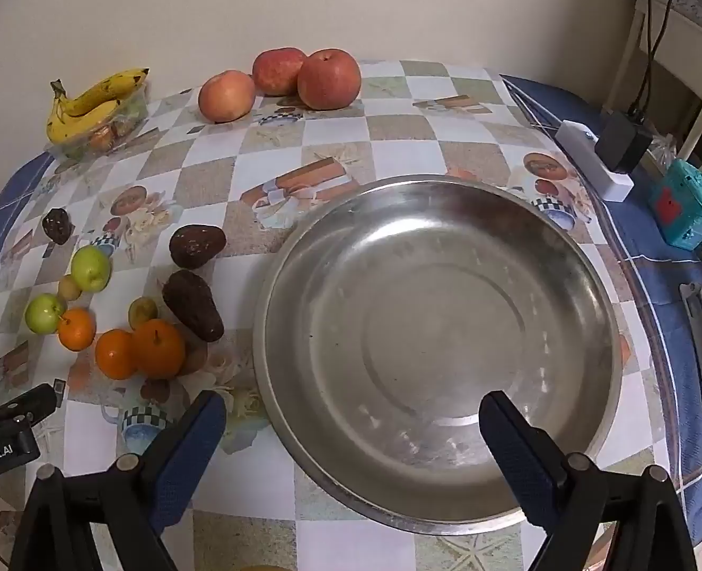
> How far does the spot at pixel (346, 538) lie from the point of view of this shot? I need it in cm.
~14.3 centimetres
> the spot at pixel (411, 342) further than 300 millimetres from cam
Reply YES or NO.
NO
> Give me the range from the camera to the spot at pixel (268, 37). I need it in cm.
~38.6 centimetres
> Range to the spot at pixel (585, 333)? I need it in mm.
~185 millimetres
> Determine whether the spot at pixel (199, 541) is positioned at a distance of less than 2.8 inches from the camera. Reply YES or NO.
NO
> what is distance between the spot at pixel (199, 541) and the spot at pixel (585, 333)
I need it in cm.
~29.2 centimetres
